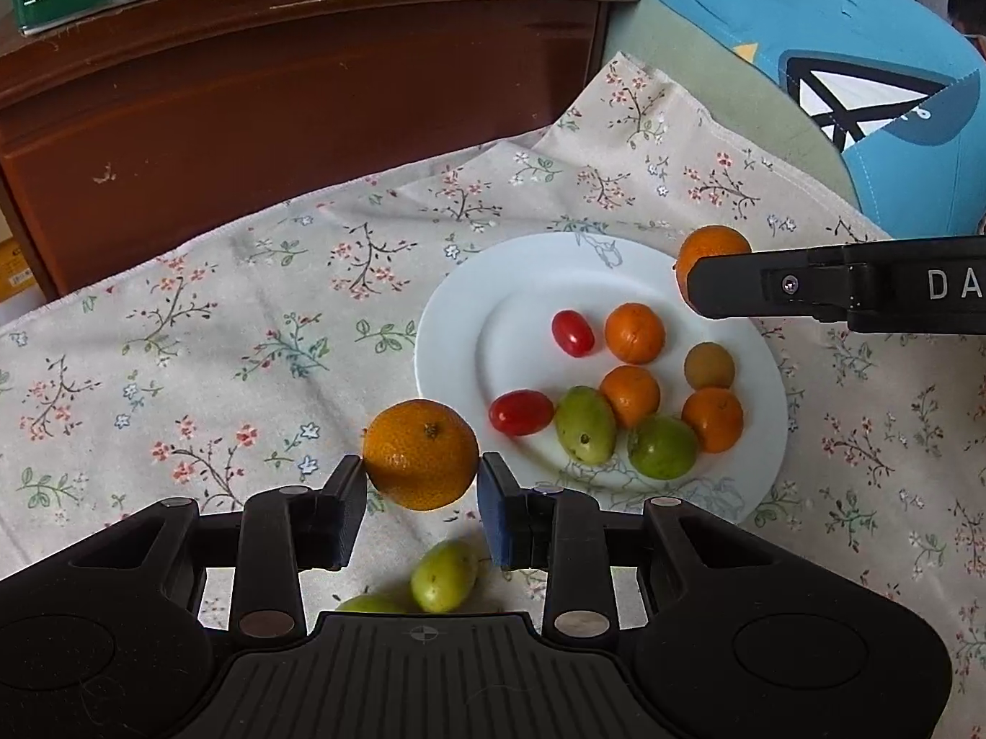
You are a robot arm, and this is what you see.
Query: How wide is the green fruit @ <587, 423>, for grasping purposes in centimeters? A rough figure will do. Number only.
Result: 3
Query: How do the green fruit @ <587, 423> and the floral cloth @ <222, 372> compare, which is closer to the camera?
Result: green fruit
